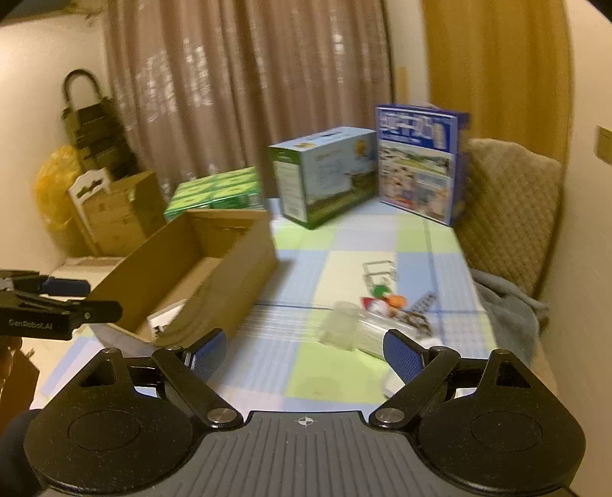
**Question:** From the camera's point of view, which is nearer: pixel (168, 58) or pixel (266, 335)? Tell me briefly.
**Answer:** Should be pixel (266, 335).

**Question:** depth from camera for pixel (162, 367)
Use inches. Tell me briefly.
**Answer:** About 3.0 inches.

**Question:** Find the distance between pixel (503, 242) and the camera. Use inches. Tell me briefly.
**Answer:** Roughly 28.5 inches from the viewpoint.

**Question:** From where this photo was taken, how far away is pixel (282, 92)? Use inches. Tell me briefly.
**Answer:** 55.8 inches from the camera.

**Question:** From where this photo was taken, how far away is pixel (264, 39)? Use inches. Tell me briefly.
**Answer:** About 47.2 inches.

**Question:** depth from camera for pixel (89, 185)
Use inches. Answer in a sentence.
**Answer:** That's 49.9 inches.

